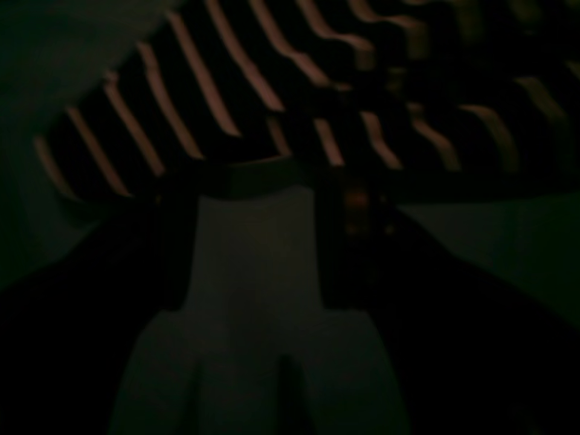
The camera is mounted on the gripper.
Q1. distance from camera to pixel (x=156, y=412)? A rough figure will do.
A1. 17 centimeters

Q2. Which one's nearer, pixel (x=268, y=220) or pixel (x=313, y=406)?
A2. Pixel (x=313, y=406)

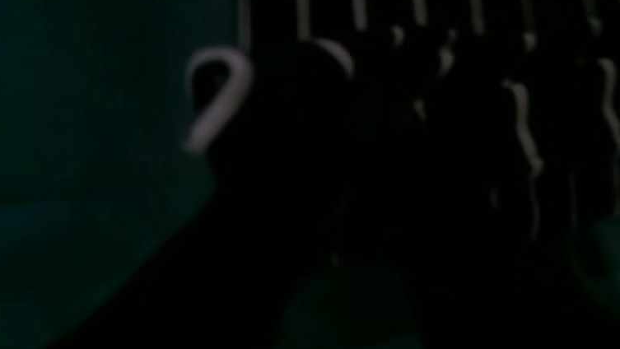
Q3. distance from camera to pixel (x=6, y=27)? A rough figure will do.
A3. 17 centimeters

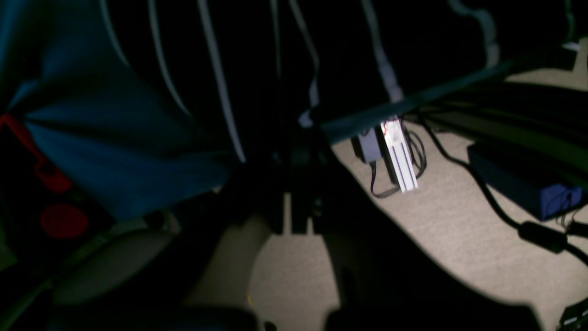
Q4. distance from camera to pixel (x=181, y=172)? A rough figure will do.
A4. 15 centimeters

